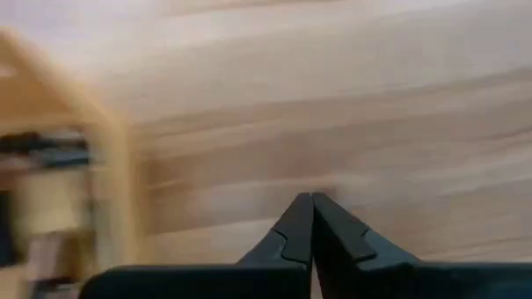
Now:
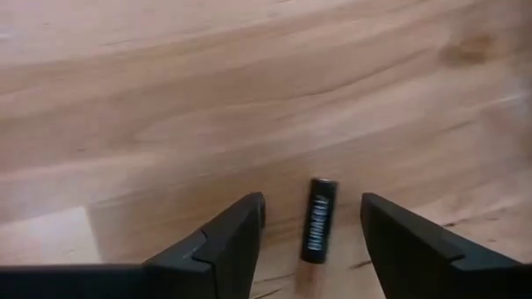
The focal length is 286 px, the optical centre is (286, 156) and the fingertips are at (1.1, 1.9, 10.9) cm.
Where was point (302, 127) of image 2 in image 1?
[478, 165]
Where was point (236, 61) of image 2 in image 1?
[425, 109]
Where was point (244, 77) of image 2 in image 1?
[431, 122]
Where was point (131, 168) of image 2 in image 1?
[345, 186]
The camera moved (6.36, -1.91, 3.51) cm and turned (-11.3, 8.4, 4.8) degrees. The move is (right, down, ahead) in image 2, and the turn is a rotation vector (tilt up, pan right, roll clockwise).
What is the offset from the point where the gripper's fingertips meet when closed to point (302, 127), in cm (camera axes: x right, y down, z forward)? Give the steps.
Match in image 1: (478, 165)
Lens distortion: small
Corrected for the turn = (478, 165) rotated by (11.3, -8.4, -4.8) degrees = (423, 96)
Shift in x = 423 - 302 = 121 px
Pixels from centre = 423 - 286 = 137 px
Depth = (focal length * move right - pixels from centre * move ahead) / shift = (286 * 6.36 - 137 * 3.51) / 121 = (1818.96 - 480.87) / 121 = 1338.09 / 121 = 11.1 cm
Right of the camera = (x - centre x) * depth / focal length = (302 - 286) * 11.1 / 286 = 0.6 cm
Down from the camera = (y - centre y) * depth / focal length = (127 - 156) * 11.1 / 286 = -1.1 cm
From the fingertips = (right, down, depth) - fingertips = (0.6, -1.1, 11.1) - (1.1, 1.9, 10.9) = (-0.5, -3.0, 0.2) cm
Is that point where the fingertips would close? no
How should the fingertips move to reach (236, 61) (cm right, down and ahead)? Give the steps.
Match in image 1: (425, 109)
Lens distortion: small
Corrected for the turn = (425, 109) rotated by (11.3, -8.4, -4.8) degrees = (376, 43)
Shift in x = 376 - 236 = 140 px
Pixels from centre = 376 - 286 = 90 px
Depth = (focal length * move right - pixels from centre * move ahead) / shift = (286 * 6.36 - 90 * 3.51) / 140 = (1818.96 - 315.9) / 140 = 1503.06 / 140 = 10.7 cm
Right of the camera = (x - centre x) * depth / focal length = (236 - 286) * 10.7 / 286 = -1.9 cm
Down from the camera = (y - centre y) * depth / focal length = (61 - 156) * 10.7 / 286 = -3.6 cm
From the fingertips = (right, down, depth) - fingertips = (-1.9, -3.6, 10.7) - (1.1, 1.9, 10.9) = (-3.0, -5.5, -0.2) cm
Is that point where the fingertips would close? no
